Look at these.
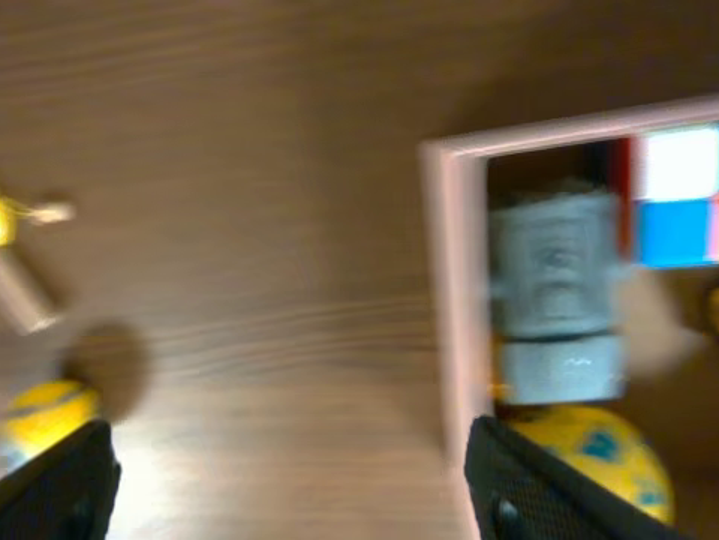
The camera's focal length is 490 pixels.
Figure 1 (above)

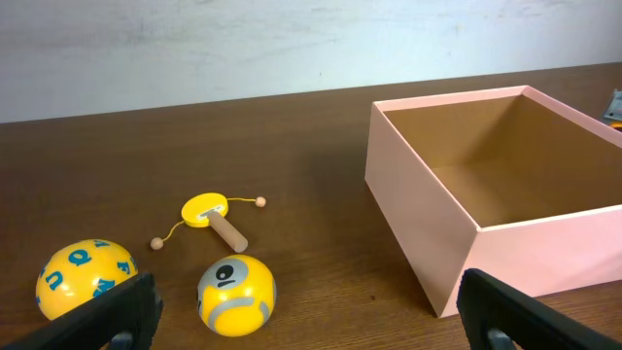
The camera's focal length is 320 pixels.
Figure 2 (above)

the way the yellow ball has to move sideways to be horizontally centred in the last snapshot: right.
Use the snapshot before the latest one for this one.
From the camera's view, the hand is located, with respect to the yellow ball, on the left.
